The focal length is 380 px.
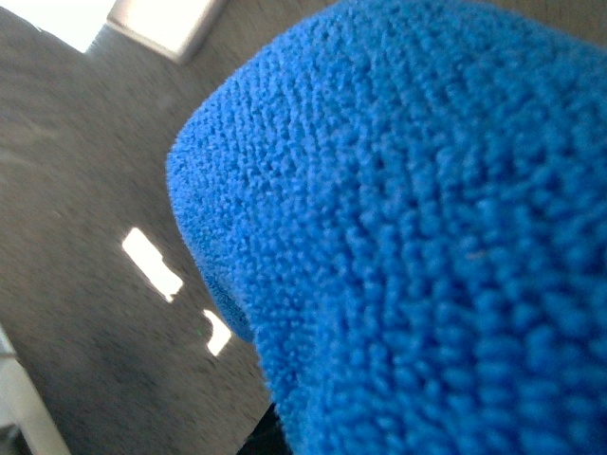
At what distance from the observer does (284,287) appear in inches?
2.47

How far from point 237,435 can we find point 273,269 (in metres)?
0.20

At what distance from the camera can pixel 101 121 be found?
32.2cm

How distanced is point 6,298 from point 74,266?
0.08 metres

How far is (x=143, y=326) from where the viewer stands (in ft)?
0.87

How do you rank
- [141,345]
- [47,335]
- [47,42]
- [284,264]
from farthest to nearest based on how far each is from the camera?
[47,42] → [47,335] → [141,345] → [284,264]

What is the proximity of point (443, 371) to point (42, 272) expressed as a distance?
35.4 cm

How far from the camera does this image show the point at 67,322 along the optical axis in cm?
29.0

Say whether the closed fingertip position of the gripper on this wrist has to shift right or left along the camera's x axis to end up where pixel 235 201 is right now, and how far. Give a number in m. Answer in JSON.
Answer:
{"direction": "left", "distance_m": 0.020}

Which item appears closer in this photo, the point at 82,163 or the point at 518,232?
the point at 518,232

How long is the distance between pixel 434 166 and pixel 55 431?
0.33 metres

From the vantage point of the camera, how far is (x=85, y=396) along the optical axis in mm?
270

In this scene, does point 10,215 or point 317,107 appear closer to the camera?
point 317,107

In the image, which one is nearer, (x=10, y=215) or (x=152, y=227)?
(x=152, y=227)

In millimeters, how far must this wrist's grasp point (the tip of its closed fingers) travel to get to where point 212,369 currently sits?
166

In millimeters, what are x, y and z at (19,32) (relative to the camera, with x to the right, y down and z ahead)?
(-300, -211, 396)

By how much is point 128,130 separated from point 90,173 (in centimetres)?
4.9

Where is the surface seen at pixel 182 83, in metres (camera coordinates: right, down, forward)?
(-0.096, -0.118, 0.297)

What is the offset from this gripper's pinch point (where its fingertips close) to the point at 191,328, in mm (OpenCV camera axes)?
(-83, 42, 150)

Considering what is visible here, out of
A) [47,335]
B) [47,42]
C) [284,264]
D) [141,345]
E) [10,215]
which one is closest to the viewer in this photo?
[284,264]

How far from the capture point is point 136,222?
286mm

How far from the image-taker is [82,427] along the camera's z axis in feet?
0.87

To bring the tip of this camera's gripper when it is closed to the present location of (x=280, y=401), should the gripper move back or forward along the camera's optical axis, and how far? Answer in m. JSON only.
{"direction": "back", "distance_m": 0.038}

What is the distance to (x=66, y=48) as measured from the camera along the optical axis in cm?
36.2

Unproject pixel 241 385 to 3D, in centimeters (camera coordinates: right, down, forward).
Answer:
(-3.8, 9.4, 23.0)

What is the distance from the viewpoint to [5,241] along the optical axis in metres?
0.34

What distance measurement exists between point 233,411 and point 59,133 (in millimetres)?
290
